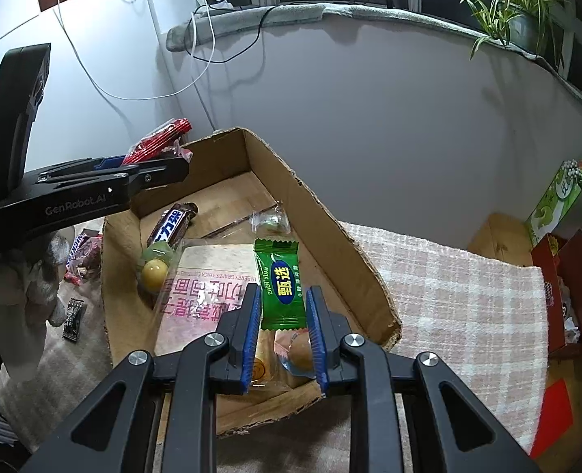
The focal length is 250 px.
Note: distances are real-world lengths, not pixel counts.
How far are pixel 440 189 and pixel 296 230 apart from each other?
0.527 m

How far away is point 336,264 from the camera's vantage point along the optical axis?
0.183 metres

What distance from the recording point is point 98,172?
0.342ft

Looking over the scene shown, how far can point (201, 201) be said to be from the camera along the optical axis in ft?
0.900

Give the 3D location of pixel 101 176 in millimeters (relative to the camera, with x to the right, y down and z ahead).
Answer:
(-98, -30, 100)

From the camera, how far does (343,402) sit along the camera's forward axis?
0.149m

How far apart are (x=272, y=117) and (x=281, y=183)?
1.468ft

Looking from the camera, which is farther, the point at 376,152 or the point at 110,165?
the point at 376,152

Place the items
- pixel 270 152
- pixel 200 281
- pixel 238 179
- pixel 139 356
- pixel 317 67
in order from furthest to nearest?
pixel 317 67
pixel 238 179
pixel 270 152
pixel 200 281
pixel 139 356

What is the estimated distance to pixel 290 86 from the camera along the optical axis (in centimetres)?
50.6

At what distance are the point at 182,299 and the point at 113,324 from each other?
0.187 feet

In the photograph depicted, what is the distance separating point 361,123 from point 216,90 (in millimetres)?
388

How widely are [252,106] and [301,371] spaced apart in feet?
2.017

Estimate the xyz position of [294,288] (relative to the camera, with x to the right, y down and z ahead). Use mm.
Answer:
(2, 25, 121)

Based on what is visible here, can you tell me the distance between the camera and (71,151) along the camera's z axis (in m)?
0.366

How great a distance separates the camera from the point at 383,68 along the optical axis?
401mm

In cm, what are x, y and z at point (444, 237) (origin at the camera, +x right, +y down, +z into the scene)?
(48.6, 0.7, 68.8)

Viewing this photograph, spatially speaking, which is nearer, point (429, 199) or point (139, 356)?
point (139, 356)

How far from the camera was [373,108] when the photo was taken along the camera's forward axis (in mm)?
482

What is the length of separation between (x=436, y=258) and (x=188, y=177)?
28.1cm

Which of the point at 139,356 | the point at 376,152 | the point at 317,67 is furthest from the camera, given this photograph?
the point at 376,152

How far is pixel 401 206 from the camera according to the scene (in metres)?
0.666

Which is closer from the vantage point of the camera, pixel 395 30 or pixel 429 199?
pixel 395 30
